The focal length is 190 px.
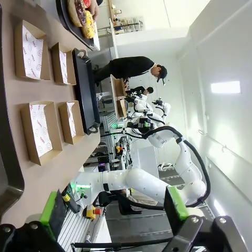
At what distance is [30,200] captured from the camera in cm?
36.4

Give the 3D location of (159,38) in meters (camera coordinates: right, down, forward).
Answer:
(0.808, -2.053, 4.120)

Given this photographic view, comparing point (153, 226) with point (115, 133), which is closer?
point (115, 133)

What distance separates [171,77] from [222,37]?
79.01 inches

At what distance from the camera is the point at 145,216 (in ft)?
12.722

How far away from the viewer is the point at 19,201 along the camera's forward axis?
324 mm

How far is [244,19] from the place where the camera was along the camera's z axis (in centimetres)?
186.6

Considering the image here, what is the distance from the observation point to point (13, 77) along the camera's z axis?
1.217 feet

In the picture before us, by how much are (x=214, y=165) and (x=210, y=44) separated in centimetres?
226.2

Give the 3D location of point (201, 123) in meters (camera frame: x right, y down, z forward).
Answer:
(1.635, -0.056, 3.919)

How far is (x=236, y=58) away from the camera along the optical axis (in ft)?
7.575

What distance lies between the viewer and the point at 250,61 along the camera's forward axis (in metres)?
2.010

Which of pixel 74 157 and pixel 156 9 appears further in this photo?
pixel 156 9

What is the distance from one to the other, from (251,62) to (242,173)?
1.620 m

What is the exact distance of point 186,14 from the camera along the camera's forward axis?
3.980 meters

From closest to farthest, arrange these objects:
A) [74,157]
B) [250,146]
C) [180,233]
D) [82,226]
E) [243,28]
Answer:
1. [180,233]
2. [74,157]
3. [82,226]
4. [243,28]
5. [250,146]

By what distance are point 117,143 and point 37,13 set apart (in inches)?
96.64

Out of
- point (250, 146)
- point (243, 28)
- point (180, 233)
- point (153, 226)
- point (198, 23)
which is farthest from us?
point (153, 226)

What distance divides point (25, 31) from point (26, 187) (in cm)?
38.3

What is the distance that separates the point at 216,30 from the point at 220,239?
336.6cm

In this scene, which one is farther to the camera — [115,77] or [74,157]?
[115,77]

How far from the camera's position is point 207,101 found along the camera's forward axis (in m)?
3.504

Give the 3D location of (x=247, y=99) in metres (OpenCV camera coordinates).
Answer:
(1.671, -0.364, 2.250)
